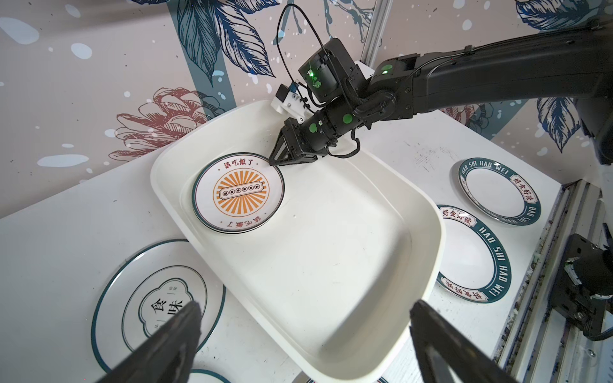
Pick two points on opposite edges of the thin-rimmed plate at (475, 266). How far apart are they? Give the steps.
Actual size ≈ 16.7 cm
Edges: (473, 301), (474, 216)
Size in the image = sqrt((474 - 473)^2 + (301 - 216)^2) = 85 px
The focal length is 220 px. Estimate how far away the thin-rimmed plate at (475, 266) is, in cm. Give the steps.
Depth = focal length * actual size / size in the image = 220 * 16.7 / 85 = 43.2 cm
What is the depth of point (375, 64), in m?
0.86
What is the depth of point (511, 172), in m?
0.54
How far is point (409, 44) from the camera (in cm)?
72.6
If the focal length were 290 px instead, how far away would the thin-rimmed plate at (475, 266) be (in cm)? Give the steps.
Depth = focal length * actual size / size in the image = 290 * 16.7 / 85 = 57.0 cm
